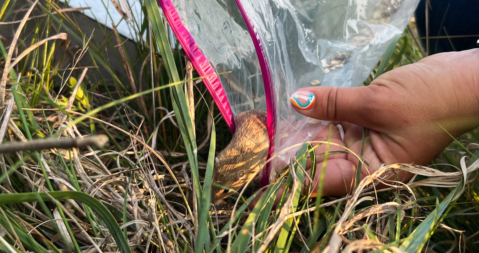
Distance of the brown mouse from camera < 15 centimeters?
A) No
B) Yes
A
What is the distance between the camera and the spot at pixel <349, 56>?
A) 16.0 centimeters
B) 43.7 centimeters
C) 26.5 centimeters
C
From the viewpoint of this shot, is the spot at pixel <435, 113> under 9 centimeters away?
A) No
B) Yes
A
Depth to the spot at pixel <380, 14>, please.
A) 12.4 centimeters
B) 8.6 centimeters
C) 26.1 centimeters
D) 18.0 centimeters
C
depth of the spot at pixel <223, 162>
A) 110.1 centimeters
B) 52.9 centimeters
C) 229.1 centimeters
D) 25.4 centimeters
D
